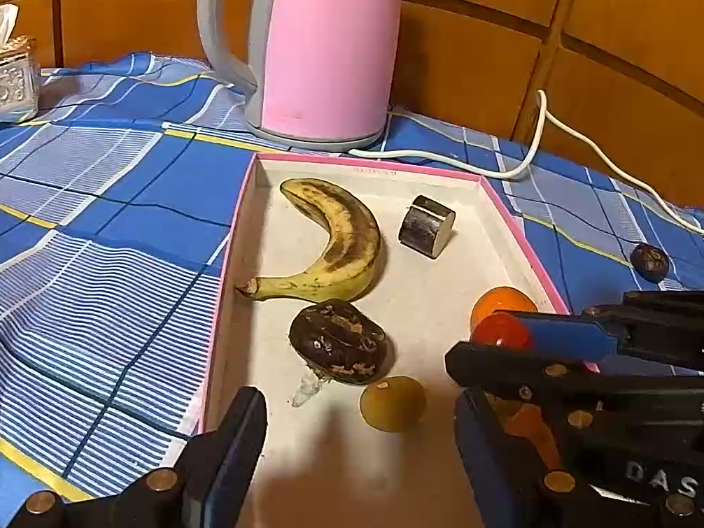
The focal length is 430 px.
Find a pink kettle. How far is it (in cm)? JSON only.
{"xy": [320, 19], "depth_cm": 30.5}
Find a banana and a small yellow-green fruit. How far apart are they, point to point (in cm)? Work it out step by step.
Banana: at (341, 242), depth ≈ 25.3 cm
Small yellow-green fruit: at (391, 403), depth ≈ 17.8 cm
Gap in the image plane ≈ 7.9 cm
Depth gap = 25.3 - 17.8 = 7.5 cm
Straight-line distance = sqrt(gap in the image plane^2 + depth gap^2) = sqrt(7.9^2 + 7.5^2) = 10.9 cm
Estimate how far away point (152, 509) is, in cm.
6.6
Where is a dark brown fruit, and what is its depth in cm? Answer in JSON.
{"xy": [339, 341], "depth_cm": 18.3}
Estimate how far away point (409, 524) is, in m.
0.158
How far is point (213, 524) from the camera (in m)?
0.071
